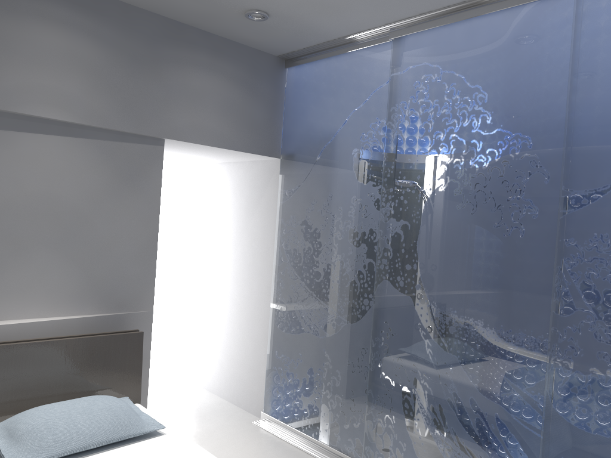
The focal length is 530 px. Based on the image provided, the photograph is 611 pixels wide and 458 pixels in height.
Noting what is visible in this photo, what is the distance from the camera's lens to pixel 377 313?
320 centimetres

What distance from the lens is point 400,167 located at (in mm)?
3118

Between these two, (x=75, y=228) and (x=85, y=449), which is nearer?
(x=85, y=449)

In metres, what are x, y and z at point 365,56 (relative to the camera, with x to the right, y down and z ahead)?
(0.38, -1.11, 3.39)

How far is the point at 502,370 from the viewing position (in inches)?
102

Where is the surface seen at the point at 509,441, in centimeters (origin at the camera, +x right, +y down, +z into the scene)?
(99, 103, 256)

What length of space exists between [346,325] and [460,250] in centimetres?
97

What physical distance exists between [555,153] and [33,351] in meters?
2.75

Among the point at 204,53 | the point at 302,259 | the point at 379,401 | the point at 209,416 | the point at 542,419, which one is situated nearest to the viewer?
the point at 542,419

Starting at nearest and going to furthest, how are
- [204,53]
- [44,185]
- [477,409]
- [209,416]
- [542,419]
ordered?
[542,419] → [477,409] → [44,185] → [204,53] → [209,416]

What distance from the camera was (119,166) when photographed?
319 cm

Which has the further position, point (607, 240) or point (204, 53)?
point (204, 53)

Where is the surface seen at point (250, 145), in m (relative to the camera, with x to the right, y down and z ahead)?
(-0.39, -0.60, 3.81)

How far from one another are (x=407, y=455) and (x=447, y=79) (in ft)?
6.94

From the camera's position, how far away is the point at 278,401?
3883 mm

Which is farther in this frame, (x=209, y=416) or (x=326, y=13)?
(x=209, y=416)

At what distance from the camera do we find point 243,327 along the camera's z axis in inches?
169

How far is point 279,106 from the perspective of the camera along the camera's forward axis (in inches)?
157

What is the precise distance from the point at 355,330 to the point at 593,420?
1431mm

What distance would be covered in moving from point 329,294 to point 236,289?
111 centimetres

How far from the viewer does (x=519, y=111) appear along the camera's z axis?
259cm

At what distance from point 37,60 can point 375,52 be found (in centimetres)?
194

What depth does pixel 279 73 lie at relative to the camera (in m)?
3.96
